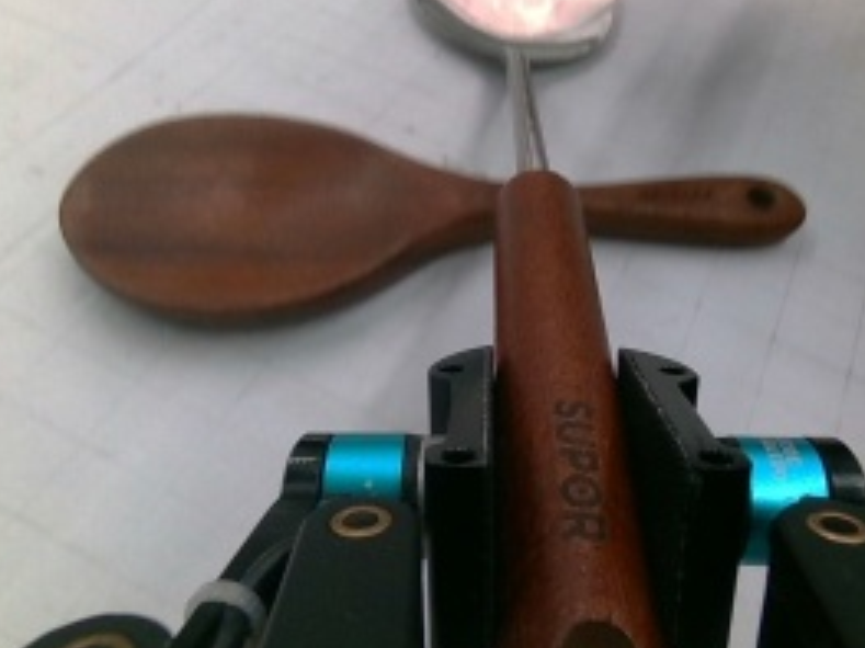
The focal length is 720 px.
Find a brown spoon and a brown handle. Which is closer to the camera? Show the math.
Brown spoon: at (241, 218), depth ≈ 19.8 cm
Brown handle: at (741, 212), depth ≈ 21.8 cm
Compare the depths: 19.8 < 21.8
Closer: brown spoon
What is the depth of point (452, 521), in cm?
7.8
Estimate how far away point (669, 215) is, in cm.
21.4
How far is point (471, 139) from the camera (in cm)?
23.7
